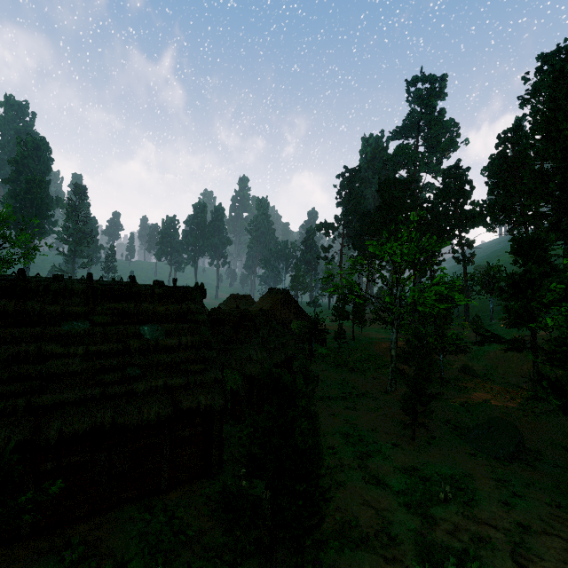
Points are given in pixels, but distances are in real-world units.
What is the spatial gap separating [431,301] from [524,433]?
9504 mm

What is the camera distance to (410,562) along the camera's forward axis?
8.95 meters

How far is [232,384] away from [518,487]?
48.8 ft

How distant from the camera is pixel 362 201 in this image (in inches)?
2633

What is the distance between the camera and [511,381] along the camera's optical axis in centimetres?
2847

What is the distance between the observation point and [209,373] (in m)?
12.2

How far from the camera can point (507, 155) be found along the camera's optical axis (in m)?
45.8

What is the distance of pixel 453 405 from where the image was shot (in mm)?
20781

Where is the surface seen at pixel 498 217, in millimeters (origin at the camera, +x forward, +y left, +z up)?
(44812, -33819, 10433)

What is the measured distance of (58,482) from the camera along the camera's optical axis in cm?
532

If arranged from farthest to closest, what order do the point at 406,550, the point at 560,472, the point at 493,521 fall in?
1. the point at 560,472
2. the point at 493,521
3. the point at 406,550

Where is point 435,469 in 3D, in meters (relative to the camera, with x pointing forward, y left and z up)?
(13.83, -7.37, -9.01)

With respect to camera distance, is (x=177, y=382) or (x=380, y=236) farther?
(x=380, y=236)

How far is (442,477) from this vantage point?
1317cm

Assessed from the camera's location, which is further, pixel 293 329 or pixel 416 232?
pixel 416 232

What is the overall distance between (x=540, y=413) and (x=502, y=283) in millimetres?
59096

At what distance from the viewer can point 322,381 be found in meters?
25.7

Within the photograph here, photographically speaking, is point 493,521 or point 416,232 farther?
point 416,232

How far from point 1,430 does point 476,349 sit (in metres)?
42.2

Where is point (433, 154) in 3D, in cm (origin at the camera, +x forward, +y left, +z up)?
(7244, -3814, 3294)

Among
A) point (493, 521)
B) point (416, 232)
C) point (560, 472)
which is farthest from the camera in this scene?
point (416, 232)

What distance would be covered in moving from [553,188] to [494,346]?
20.7 metres

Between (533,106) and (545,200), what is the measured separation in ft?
79.2
